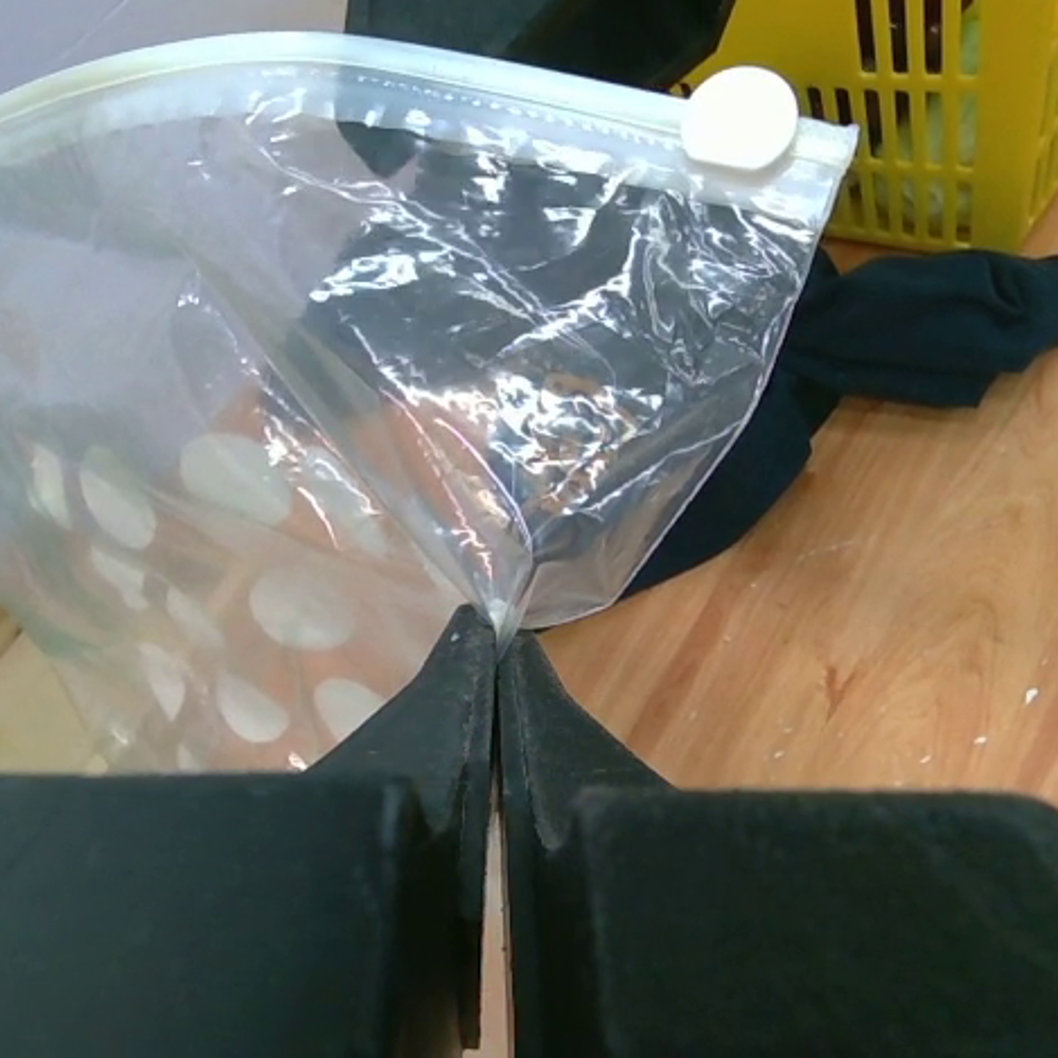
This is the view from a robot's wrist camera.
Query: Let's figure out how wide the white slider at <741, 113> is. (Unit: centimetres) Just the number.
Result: 1.5
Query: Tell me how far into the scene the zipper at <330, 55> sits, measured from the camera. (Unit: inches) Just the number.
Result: 5.5
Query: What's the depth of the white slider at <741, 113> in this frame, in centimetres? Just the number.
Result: 12.0
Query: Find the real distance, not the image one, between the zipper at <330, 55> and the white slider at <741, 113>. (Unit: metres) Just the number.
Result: 0.065
